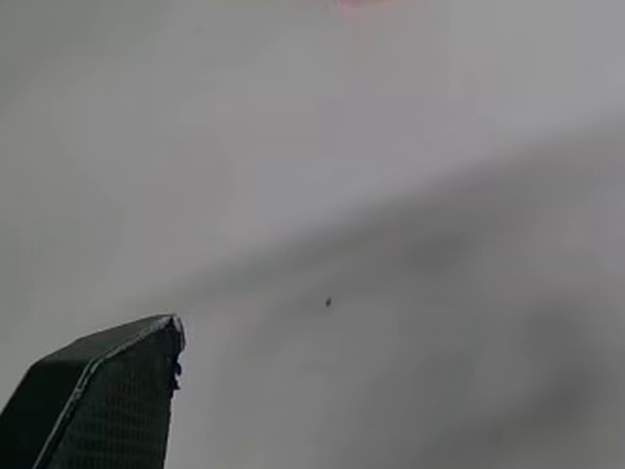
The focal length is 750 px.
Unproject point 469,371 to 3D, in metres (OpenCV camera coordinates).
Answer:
(0.041, 0.035, 0.187)

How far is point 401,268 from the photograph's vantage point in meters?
0.210

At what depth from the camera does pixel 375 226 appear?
218 mm

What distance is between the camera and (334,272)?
210 millimetres

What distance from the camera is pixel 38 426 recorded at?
0.068 m

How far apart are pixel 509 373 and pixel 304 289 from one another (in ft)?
0.197

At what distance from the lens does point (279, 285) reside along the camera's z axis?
20.7 cm

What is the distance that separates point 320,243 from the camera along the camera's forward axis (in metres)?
0.216

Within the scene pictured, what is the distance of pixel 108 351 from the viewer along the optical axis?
0.262ft

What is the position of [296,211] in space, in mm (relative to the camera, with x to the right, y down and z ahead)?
(-4, -6, 222)

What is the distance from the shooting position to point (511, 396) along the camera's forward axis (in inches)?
7.10

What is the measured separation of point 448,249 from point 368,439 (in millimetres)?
64

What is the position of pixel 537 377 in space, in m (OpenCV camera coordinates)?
(0.057, 0.036, 0.183)

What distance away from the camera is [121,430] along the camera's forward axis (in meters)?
0.079

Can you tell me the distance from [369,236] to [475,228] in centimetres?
3.1
